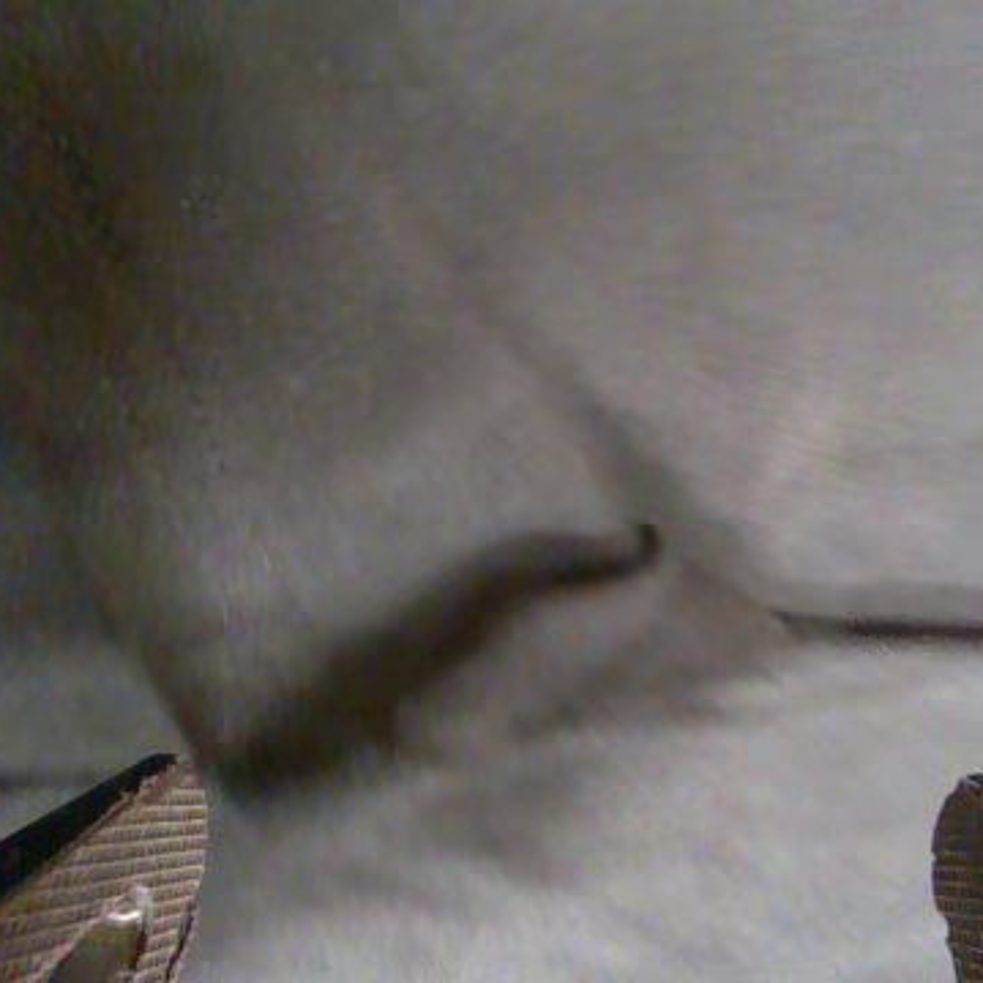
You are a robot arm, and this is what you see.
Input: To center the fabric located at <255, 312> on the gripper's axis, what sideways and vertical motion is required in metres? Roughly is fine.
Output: left: 0.04 and up: 0.05
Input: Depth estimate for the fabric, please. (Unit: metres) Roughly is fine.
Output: 0.11
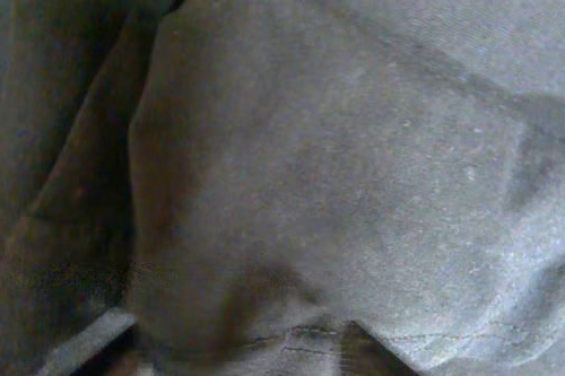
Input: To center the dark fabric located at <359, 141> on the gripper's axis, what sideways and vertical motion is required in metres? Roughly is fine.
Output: right: 0.03 and up: 0.04
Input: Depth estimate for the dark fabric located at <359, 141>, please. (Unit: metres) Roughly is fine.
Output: 0.10
